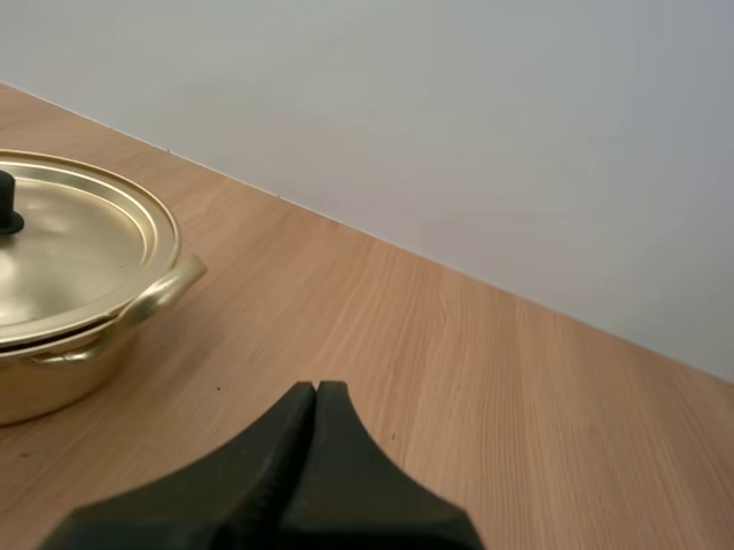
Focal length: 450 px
Q1. From the camera's point of view, which is nearer: the spot at x=18, y=435 or the spot at x=159, y=382? Return JSON.
A1. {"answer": "spot at x=18, y=435"}

Q2. Estimate the real-world distance between the spot at x=4, y=163 and the spot at x=18, y=435. Answer in cm. Return JSON.
A2. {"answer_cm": 16.2}

Q3. Need the closer of the spot at x=357, y=401 and the spot at x=610, y=308 to the camera. Return JSON.
A3. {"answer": "spot at x=357, y=401"}

Q4. I'm trying to tell which is farther from the camera, the spot at x=699, y=350 or the spot at x=4, y=163. Return JSON.
A4. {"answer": "spot at x=699, y=350"}

Q5. What is the depth value of the spot at x=639, y=245? Answer in cm. Return JSON.
A5. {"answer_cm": 43.3}

